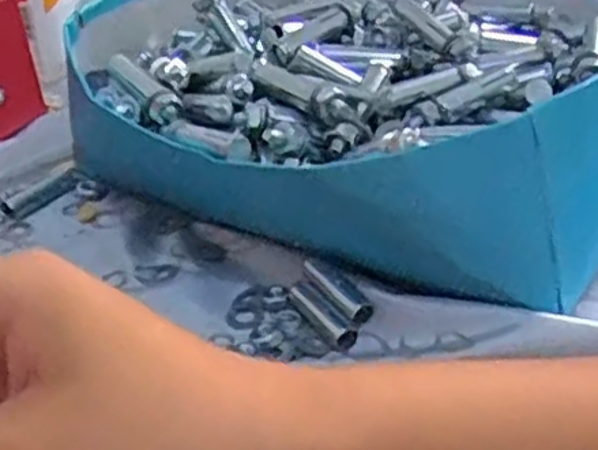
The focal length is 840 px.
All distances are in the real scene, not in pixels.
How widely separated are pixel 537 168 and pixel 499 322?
0.210 feet

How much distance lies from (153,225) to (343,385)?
23.3 cm

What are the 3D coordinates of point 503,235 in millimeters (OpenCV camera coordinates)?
(79, 4, 320)

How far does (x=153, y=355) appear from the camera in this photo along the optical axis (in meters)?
0.203

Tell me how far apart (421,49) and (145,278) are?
16.5 centimetres

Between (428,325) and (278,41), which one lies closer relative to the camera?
(428,325)

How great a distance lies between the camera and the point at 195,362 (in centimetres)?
20.7

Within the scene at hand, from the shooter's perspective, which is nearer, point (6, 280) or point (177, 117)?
point (6, 280)

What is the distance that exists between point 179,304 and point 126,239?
5.8 centimetres

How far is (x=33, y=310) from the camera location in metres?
0.200

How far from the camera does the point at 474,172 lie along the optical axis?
1.010ft

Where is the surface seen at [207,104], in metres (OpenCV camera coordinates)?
(-0.039, -0.052, 0.364)

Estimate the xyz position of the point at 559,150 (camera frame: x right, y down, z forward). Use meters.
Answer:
(0.100, -0.028, 0.314)

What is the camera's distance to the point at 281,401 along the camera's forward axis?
0.683ft

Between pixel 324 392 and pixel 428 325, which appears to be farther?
pixel 428 325

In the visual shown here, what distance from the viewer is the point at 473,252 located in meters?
0.325

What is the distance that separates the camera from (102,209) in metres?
0.440

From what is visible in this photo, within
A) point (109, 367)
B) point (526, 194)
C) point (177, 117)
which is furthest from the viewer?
point (177, 117)

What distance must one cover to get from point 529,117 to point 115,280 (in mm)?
202

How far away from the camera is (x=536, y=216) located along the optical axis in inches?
12.56

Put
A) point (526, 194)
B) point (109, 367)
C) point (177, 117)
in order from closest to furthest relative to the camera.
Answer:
point (109, 367) → point (526, 194) → point (177, 117)

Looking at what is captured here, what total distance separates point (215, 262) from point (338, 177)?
0.109m

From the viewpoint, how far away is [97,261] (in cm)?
40.2
